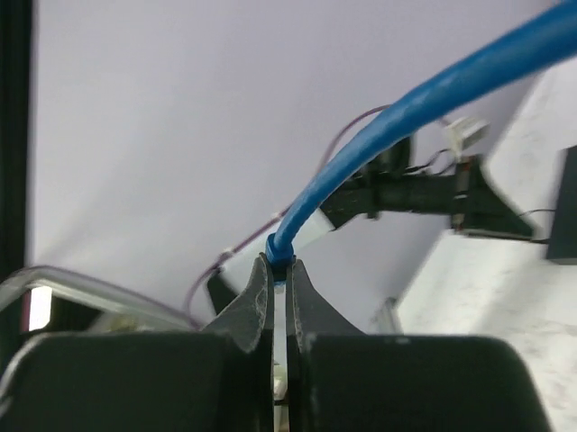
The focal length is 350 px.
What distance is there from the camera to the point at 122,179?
80.9 cm

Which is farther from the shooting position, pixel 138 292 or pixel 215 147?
pixel 138 292

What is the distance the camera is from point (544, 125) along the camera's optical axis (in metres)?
0.55

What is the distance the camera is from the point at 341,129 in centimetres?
73.5

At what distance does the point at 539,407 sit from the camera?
0.099 ft

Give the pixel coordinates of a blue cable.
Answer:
(406, 99)

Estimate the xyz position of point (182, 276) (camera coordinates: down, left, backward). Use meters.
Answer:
(0.158, 0.273, -0.925)

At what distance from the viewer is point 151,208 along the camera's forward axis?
83.8 centimetres

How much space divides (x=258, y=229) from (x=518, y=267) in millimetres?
529

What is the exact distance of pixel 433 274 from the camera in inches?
28.29

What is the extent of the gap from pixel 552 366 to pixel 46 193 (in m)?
1.01

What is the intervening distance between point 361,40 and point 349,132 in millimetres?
175

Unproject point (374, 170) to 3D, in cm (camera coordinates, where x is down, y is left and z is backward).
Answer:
(-6.5, -12.3, -49.2)

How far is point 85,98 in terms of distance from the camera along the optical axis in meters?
0.73

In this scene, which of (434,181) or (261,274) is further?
(434,181)

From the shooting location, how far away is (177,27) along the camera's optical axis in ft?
2.17

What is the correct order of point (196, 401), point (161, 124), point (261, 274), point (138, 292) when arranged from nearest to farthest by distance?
point (196, 401) < point (261, 274) < point (161, 124) < point (138, 292)

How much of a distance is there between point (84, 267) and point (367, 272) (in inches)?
29.25
